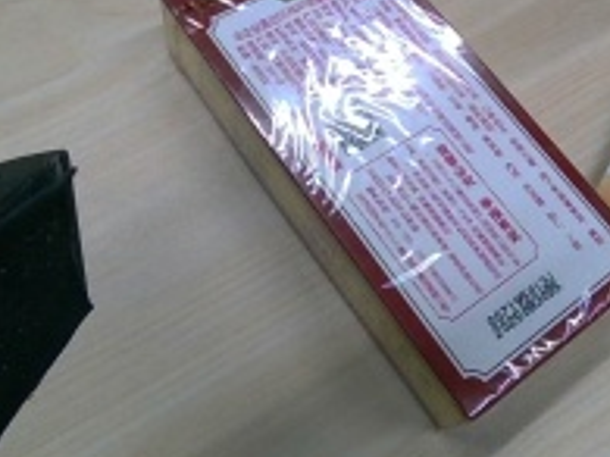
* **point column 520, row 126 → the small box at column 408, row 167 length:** 1.2 inches
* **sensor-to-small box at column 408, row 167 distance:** 6.0 inches
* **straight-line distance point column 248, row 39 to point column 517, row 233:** 3.1 inches
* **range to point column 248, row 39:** 6.3 inches
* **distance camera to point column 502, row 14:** 7.8 inches
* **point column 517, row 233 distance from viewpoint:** 5.8 inches
